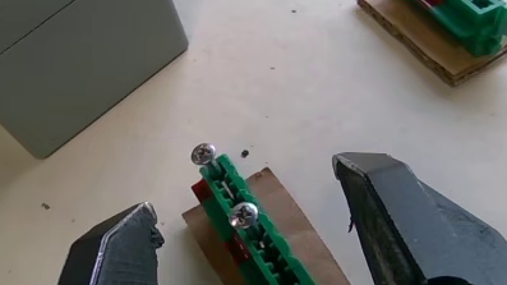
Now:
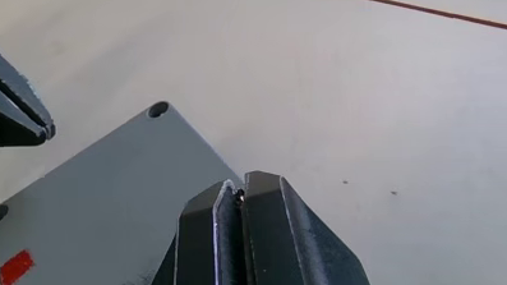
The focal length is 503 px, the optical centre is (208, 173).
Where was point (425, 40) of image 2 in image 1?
out of view
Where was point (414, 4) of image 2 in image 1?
out of view
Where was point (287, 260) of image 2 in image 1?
on the gripper
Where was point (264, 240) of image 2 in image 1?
on the gripper
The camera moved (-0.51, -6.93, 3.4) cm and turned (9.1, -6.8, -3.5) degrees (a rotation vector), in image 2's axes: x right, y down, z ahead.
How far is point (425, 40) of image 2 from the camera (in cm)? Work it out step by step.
Same point in image 1: out of view, so can't triangulate
Estimated depth ≈ 23.6 cm
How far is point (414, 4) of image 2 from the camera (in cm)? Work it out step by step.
Same point in image 1: out of view, so can't triangulate
Estimated depth ≈ 25.6 cm
